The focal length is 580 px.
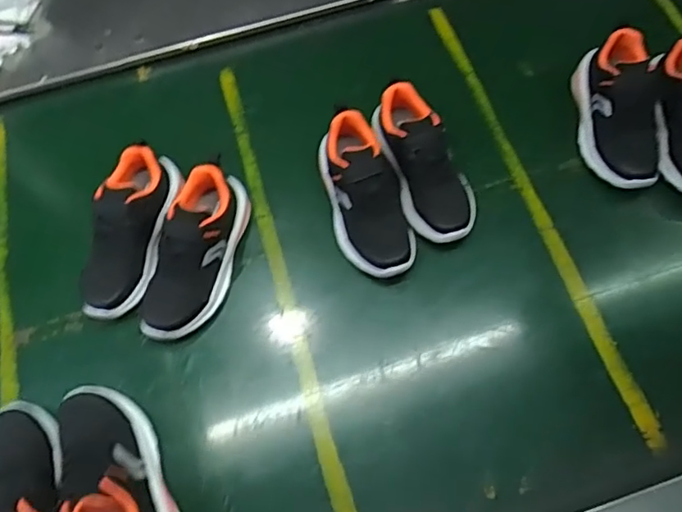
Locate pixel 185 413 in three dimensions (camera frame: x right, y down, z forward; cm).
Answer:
(-18.4, 18.7, 69.0)

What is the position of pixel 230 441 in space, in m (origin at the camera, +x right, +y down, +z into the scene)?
(-0.128, 0.215, 0.672)

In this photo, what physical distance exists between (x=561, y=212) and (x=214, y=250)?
52.3 cm

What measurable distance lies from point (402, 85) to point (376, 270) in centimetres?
24.3

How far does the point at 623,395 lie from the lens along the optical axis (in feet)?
2.265

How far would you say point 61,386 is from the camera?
0.715 m

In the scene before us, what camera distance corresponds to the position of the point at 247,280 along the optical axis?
2.491 ft

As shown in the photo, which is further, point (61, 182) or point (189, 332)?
point (61, 182)

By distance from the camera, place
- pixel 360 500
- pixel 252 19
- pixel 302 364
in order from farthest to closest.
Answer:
pixel 252 19 > pixel 302 364 > pixel 360 500

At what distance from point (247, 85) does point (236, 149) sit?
111mm

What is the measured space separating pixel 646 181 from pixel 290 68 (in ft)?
1.735

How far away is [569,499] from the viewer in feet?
2.073

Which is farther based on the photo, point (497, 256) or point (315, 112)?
point (315, 112)

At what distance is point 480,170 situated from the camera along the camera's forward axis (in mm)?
803

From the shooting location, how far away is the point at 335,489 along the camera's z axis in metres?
0.645

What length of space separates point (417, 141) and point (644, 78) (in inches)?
11.91

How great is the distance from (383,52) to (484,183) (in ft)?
0.846

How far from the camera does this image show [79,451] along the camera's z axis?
629 millimetres

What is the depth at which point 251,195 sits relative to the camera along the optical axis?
0.807 meters

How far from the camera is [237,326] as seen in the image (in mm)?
727

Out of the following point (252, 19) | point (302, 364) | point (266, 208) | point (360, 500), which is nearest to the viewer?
point (360, 500)

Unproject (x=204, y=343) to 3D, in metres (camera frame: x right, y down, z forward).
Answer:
(-0.170, 0.108, 0.722)

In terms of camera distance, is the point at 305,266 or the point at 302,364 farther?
the point at 305,266
